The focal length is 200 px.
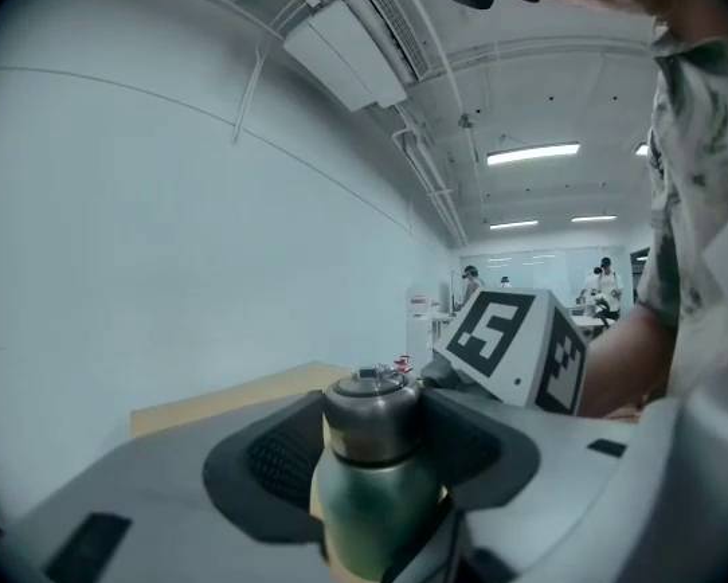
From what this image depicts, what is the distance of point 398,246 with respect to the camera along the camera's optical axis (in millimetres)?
2752

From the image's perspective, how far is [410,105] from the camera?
1734 mm

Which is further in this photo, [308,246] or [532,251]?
[532,251]

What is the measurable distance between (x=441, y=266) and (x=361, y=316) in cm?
376.8

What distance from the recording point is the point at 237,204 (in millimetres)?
969

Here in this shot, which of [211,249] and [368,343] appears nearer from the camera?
[211,249]

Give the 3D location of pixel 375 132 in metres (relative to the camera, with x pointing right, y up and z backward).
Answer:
(0.148, 2.265, -2.431)

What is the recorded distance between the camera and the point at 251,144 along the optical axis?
101.2 cm

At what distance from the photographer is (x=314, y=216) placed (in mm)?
1475

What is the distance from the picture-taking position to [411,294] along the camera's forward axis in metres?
2.914

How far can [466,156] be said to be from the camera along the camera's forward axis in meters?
3.289

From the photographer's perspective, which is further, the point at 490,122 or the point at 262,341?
the point at 490,122

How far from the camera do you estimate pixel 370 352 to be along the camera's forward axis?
2.009 m

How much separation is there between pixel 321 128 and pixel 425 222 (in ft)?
10.006

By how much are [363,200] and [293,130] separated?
0.994 metres

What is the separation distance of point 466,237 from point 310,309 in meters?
5.550

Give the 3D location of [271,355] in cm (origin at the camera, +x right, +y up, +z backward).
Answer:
(-54.0, -37.5, -111.0)

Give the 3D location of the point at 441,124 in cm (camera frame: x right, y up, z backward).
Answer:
(121.1, 266.6, -254.0)

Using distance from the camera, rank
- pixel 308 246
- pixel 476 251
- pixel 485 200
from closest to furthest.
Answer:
pixel 308 246 < pixel 485 200 < pixel 476 251

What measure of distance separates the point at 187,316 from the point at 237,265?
35.9 centimetres

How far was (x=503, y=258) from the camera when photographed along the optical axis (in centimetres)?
530.7

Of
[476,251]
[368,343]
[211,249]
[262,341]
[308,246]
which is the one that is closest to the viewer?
[211,249]

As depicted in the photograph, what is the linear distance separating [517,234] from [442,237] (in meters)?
2.468
